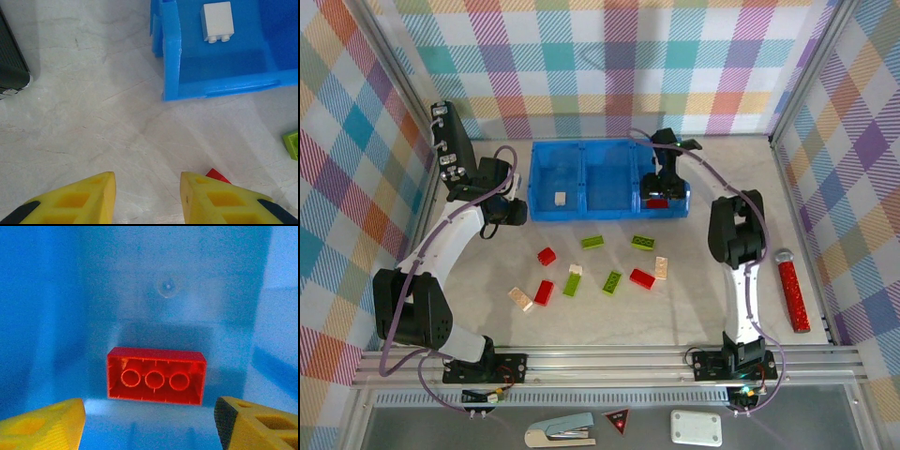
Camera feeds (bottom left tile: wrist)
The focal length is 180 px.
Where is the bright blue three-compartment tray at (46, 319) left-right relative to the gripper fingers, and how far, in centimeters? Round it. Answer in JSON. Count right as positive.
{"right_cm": -5}
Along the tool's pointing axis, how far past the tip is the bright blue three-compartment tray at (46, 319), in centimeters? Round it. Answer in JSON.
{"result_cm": 2}
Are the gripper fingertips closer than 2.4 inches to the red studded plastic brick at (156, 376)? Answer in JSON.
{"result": true}
